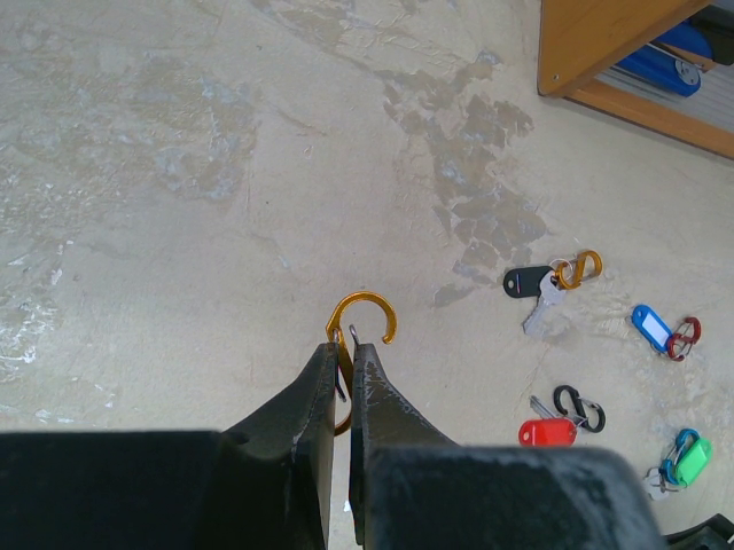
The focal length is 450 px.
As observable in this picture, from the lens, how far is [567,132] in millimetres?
365

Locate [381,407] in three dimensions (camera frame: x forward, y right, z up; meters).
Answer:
(0.089, 0.002, -0.026)

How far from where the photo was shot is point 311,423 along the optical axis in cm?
8.1

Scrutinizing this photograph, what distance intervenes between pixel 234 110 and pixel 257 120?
1.5 cm

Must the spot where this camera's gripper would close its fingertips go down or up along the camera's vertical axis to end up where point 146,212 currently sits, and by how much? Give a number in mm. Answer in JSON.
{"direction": "up", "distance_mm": 63}

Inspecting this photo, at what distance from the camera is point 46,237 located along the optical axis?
0.768 feet

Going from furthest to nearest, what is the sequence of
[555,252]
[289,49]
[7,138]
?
[555,252] → [289,49] → [7,138]

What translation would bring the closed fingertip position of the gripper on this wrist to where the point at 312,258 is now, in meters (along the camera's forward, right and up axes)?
(0.135, -0.030, 0.038)

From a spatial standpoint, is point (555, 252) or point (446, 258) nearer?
point (446, 258)

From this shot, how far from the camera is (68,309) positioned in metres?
0.235

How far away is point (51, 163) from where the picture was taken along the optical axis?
0.238 meters

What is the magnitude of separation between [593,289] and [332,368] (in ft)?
1.011

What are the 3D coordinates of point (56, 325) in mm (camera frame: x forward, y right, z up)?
(232, -166, -25)

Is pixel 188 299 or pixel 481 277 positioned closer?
pixel 188 299

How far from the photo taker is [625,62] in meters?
0.372

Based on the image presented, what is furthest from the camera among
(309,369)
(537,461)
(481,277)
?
(481,277)

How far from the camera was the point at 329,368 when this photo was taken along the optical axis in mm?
116

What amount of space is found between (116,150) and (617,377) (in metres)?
0.392

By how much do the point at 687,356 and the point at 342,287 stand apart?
0.321 m

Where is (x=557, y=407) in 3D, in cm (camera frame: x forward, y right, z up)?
(32.8, 13.7, -9.5)

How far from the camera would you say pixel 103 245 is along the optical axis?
0.243 m

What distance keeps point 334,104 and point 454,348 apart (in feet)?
0.608

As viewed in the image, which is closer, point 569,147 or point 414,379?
point 414,379

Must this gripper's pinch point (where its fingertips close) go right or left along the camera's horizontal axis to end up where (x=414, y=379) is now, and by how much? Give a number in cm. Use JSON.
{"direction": "right", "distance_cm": 3.6}

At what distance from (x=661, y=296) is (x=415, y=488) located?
433 millimetres

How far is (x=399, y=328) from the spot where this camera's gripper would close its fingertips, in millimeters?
152

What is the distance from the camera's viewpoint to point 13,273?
0.747 feet
